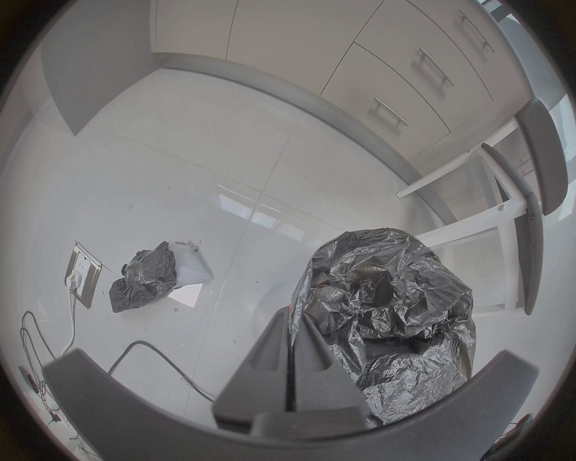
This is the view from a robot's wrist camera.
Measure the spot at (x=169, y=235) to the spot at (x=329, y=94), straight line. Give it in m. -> Around 0.636 metres.
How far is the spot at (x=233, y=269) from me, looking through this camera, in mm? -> Around 310 millimetres.
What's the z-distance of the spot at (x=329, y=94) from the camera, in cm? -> Around 41.8 centimetres.
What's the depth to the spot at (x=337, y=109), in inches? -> Around 18.9 inches.
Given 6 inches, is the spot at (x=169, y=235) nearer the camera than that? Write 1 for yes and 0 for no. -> 0
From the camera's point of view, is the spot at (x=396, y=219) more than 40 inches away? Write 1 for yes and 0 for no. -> 0
